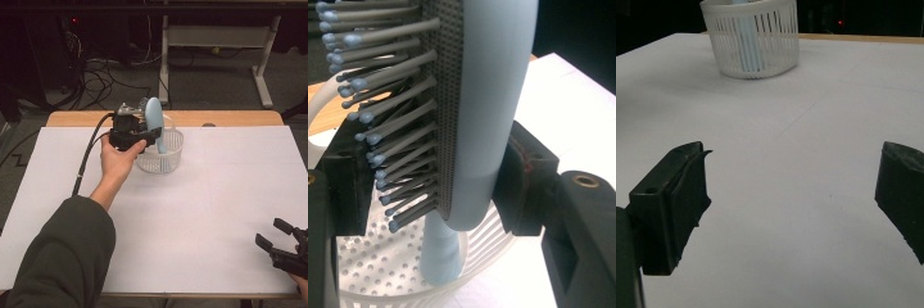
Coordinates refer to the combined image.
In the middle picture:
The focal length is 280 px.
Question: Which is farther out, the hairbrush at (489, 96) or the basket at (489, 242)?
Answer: the basket

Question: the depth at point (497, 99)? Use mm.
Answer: ~73 millimetres

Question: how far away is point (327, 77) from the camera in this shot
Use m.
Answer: ~1.293 metres

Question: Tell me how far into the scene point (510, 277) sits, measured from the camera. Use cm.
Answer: ~23.2 centimetres

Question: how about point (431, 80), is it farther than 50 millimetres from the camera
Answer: yes

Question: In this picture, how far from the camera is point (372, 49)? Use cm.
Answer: ~7.2 centimetres

